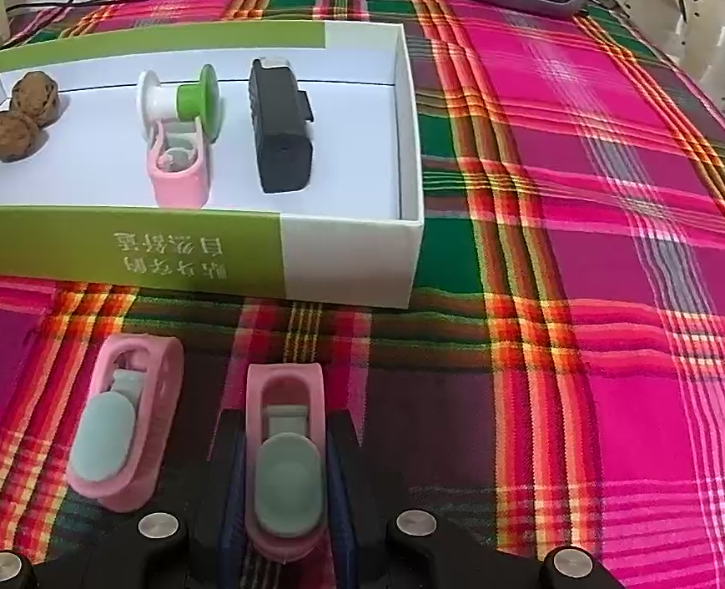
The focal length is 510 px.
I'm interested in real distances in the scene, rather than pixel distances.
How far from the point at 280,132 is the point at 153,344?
3.45 inches

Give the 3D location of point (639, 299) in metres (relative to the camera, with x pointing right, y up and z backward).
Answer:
(0.100, -0.002, -0.166)

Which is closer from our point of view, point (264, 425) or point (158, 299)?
point (264, 425)

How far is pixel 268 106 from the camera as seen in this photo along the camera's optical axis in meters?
0.18

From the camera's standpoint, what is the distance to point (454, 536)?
0.245 ft

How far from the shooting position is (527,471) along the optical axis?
0.12m

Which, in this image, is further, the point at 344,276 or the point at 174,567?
the point at 344,276

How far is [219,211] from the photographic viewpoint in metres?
0.13

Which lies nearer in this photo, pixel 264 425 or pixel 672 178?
pixel 264 425

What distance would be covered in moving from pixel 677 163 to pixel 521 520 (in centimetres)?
21.1

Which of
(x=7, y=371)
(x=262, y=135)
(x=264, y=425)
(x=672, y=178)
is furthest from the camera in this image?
(x=672, y=178)

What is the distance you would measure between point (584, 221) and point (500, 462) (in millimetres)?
109

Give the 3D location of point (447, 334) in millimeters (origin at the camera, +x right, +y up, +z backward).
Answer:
(25, -12, -152)

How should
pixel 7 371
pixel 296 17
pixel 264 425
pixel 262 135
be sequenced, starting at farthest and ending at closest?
1. pixel 296 17
2. pixel 262 135
3. pixel 7 371
4. pixel 264 425

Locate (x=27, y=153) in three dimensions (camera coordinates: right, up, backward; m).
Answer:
(-0.159, 0.070, -0.204)

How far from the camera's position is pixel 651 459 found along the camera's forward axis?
0.13m

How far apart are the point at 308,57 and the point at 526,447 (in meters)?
0.20

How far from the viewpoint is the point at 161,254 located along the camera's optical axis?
141mm

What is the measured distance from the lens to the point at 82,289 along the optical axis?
0.15m

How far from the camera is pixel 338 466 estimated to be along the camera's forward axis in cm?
9.3

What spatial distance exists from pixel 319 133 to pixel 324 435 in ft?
0.48

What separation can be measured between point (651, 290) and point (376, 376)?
0.11m

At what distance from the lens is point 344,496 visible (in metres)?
0.08
